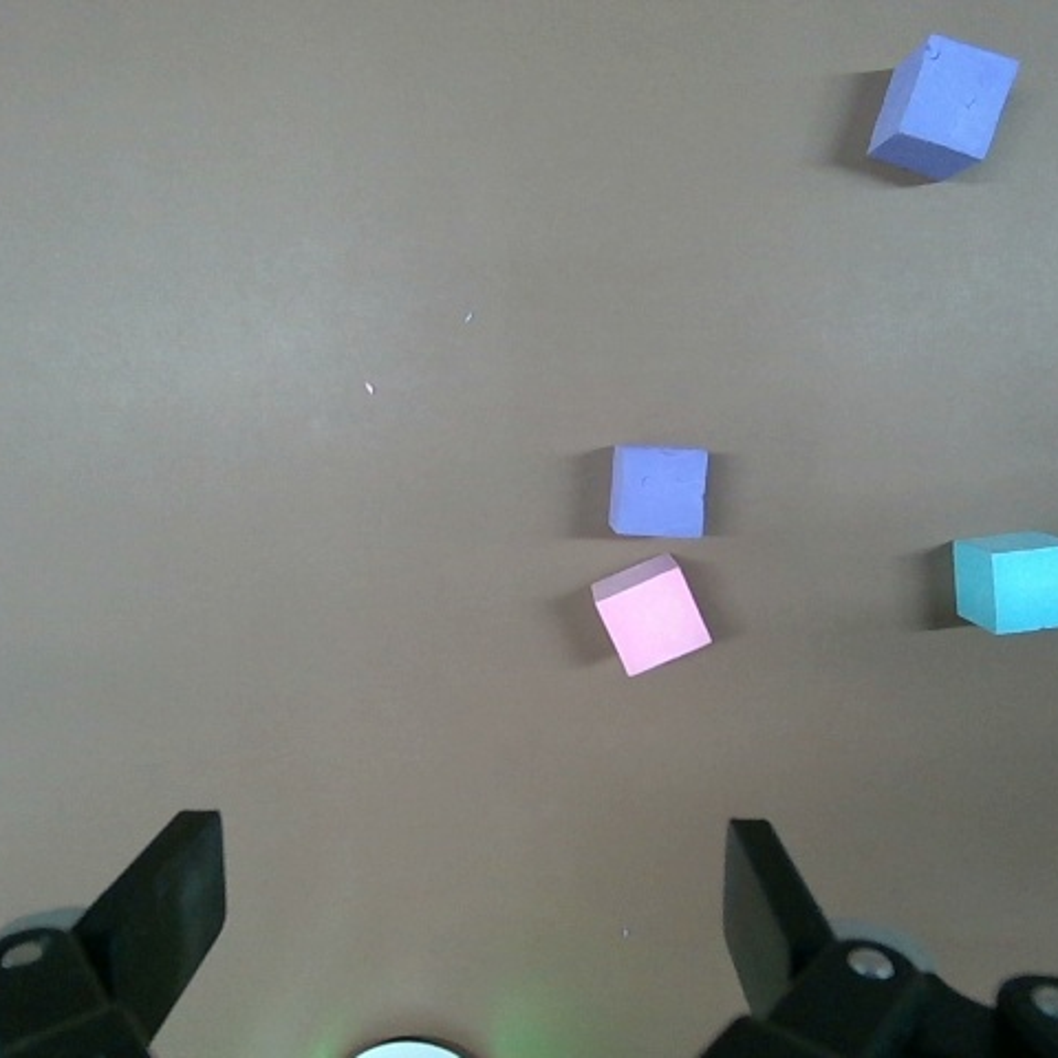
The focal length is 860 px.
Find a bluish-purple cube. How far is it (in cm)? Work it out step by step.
Location: (657, 483)
Edge pixels: (611, 489), (703, 495)
Size in the image = sqrt((703 - 611)**2 + (495 - 489)**2) = 92 px
Real size ~ 6.3 cm
Distance = focal length * real size / size in the image = 860 * 6.3 / 92 = 58.9 cm
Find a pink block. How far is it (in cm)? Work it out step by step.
Location: (646, 607)
Edge pixels: (610, 632), (690, 597)
Size in the image = sqrt((690 - 610)**2 + (632 - 597)**2) = 87 px
Real size ~ 6.1 cm
Distance = focal length * real size / size in the image = 860 * 6.1 / 87 = 60.3 cm
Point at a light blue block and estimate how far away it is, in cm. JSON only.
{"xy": [1019, 583], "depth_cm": 58.6}
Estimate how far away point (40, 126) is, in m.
0.603
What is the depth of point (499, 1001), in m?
0.706
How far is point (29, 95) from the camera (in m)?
0.600
